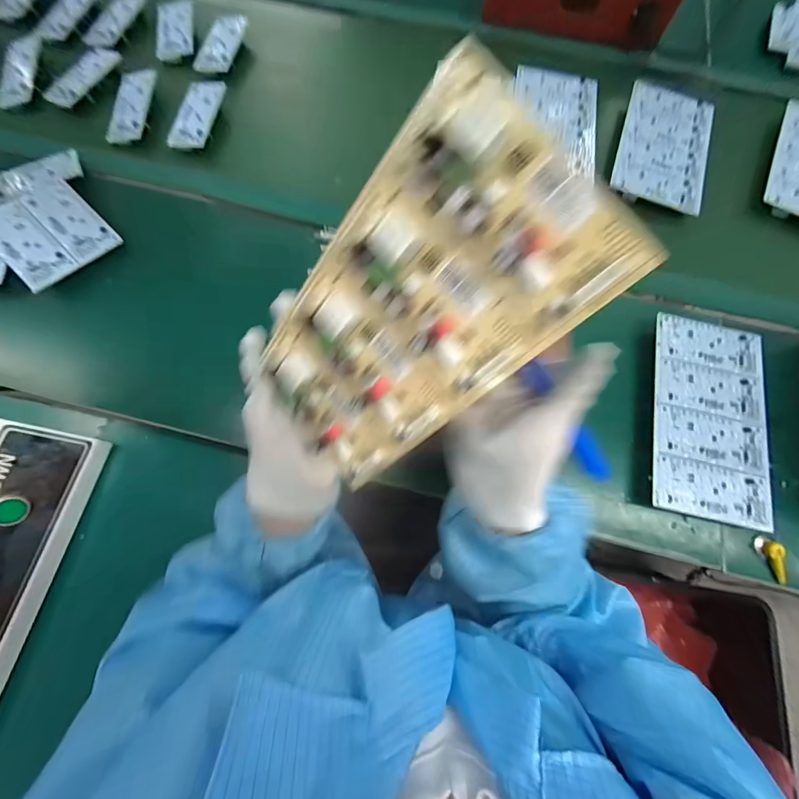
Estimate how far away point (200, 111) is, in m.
0.48
